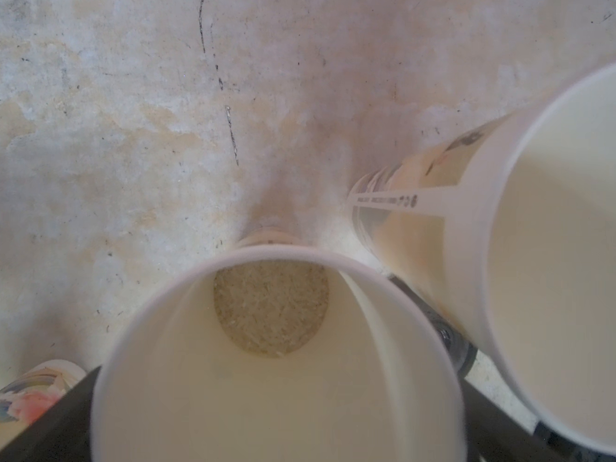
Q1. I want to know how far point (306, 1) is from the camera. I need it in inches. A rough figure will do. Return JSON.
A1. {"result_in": 9}

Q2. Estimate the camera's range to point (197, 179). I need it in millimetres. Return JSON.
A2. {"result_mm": 230}

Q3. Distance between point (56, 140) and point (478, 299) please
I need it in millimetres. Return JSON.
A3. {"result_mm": 276}

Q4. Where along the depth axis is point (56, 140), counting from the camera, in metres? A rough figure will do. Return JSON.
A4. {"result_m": 0.21}

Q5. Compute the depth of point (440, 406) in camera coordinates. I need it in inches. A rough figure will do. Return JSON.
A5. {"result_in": 4}

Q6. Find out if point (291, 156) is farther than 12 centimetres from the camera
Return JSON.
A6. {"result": true}

